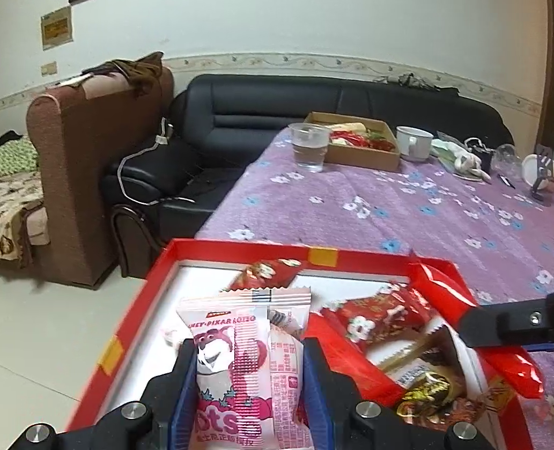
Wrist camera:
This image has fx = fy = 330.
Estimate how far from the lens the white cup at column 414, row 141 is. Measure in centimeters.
It's roughly 64.1 centimeters from the lens.
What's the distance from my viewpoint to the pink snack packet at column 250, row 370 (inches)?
Roughly 3.9 inches.
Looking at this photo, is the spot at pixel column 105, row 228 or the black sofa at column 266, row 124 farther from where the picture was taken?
The black sofa at column 266, row 124, it's more distant.
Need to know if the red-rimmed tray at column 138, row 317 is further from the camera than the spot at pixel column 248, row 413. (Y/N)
Y
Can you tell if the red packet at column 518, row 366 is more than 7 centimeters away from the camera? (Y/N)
Y
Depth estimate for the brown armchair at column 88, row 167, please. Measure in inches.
The brown armchair at column 88, row 167 sits about 45.6 inches away.
